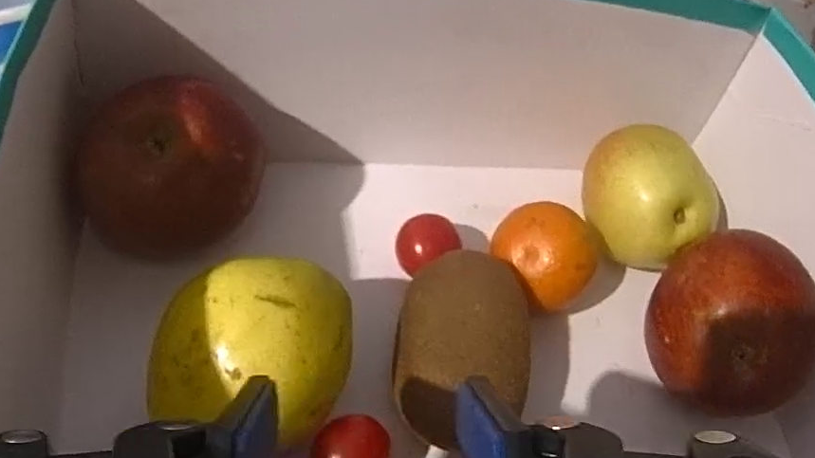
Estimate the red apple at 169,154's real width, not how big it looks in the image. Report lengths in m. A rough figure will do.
It's about 0.07 m across.
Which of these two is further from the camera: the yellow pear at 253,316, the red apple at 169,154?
The farther one is the red apple.
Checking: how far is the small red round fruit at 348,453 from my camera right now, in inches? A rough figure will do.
8 in.
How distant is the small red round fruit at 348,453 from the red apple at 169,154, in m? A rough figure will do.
Looks like 0.11 m.
